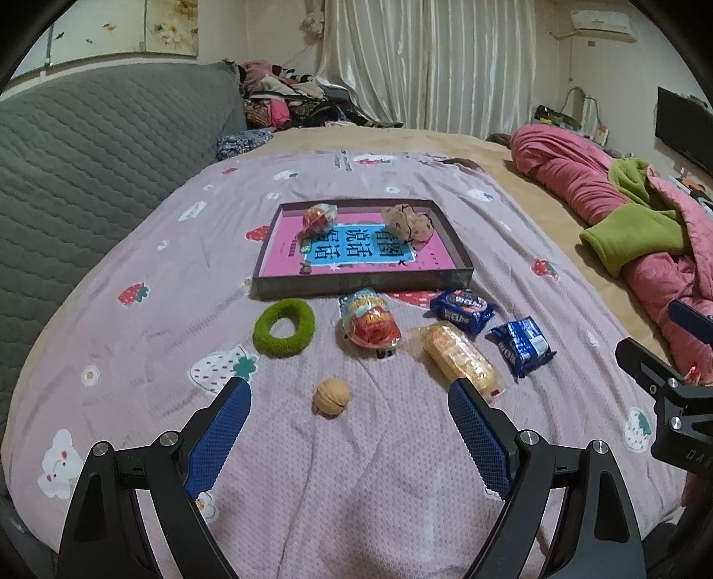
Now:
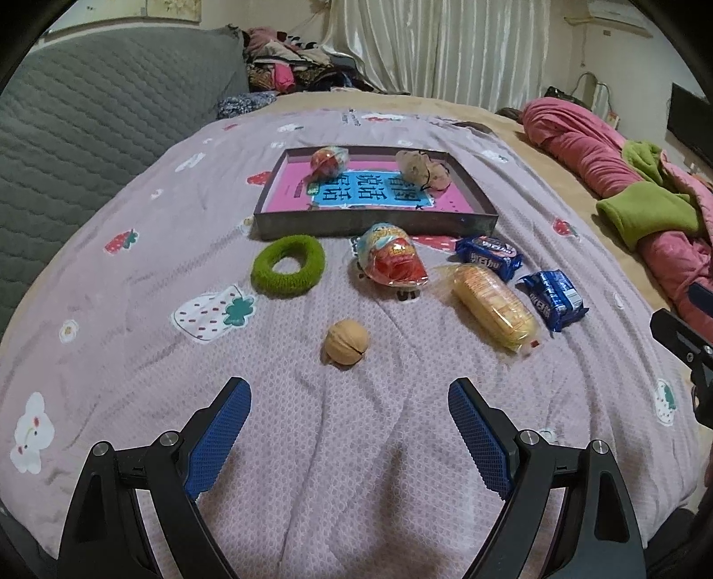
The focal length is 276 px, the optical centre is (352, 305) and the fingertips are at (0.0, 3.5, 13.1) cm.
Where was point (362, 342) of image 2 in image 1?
[344, 397]
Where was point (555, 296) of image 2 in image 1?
[520, 345]
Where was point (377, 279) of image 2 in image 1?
[357, 342]
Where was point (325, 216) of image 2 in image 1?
[316, 278]
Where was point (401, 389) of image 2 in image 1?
[375, 434]
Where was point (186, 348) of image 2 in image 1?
[201, 400]
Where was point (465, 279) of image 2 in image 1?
[433, 339]
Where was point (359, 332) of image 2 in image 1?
[341, 390]
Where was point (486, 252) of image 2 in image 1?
[457, 309]
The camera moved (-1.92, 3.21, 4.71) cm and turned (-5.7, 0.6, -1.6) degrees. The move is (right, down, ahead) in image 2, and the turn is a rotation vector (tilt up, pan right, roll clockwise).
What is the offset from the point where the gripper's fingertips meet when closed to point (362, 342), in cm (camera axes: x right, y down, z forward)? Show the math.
In image 1: (344, 397)
Lens distortion: too large to triangulate
Depth ≈ 19.8 cm
Right of the camera = (x - centre x) * depth / focal length = (362 - 352) * 19.8 / 276 = 0.7 cm
Down from the camera = (y - centre y) * depth / focal length = (342 - 305) * 19.8 / 276 = 2.7 cm
From the fingertips = (right, down, depth) - fingertips = (0.7, 2.7, 19.8) - (0.0, 3.5, 13.1) = (0.7, -0.8, 6.7) cm
Between the fingers? no
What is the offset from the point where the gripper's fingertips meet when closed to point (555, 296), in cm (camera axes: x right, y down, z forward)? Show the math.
In image 1: (520, 345)
Lens distortion: too large to triangulate
Depth ≈ 21.8 cm
Right of the camera ≈ 20.0 cm
Down from the camera ≈ -0.9 cm
From the fingertips = (right, down, depth) - fingertips = (20.0, -0.9, 21.8) - (0.0, 3.5, 13.1) = (20.0, -4.4, 8.7) cm
Between the fingers? no
